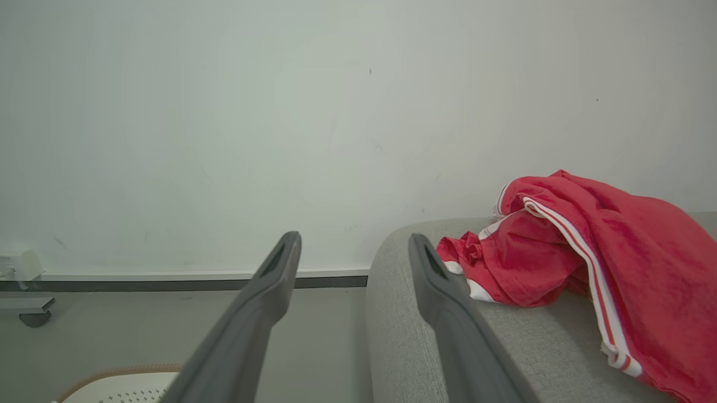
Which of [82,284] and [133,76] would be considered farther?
[82,284]

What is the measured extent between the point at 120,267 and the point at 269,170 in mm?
556

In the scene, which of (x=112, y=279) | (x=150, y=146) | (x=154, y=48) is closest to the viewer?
(x=154, y=48)

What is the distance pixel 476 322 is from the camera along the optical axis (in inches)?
2.73

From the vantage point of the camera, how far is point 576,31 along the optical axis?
0.559 metres

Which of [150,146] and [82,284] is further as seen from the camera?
[82,284]

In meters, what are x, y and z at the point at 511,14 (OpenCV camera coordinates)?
(0.324, -0.437, 0.546)

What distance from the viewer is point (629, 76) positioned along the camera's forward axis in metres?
0.596

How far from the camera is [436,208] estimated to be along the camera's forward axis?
2.435ft

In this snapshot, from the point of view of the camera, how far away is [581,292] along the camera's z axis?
0.908 feet

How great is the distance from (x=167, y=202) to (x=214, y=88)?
1.057 ft

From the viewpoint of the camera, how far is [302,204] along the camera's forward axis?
2.371ft

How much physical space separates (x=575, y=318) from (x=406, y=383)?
178 millimetres

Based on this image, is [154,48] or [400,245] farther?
[154,48]

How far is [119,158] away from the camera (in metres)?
0.648

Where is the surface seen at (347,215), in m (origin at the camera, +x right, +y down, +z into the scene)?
(-0.025, -0.024, 0.742)

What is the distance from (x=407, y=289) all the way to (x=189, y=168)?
61.1 centimetres

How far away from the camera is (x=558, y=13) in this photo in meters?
0.544

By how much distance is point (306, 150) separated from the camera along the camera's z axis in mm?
660

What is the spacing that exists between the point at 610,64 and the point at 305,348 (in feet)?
3.197

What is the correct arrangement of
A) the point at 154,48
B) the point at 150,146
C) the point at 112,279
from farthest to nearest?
the point at 112,279
the point at 150,146
the point at 154,48

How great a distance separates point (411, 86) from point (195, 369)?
662 mm

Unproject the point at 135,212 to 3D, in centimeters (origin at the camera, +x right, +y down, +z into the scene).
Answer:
(-58.5, -3.1, 71.3)
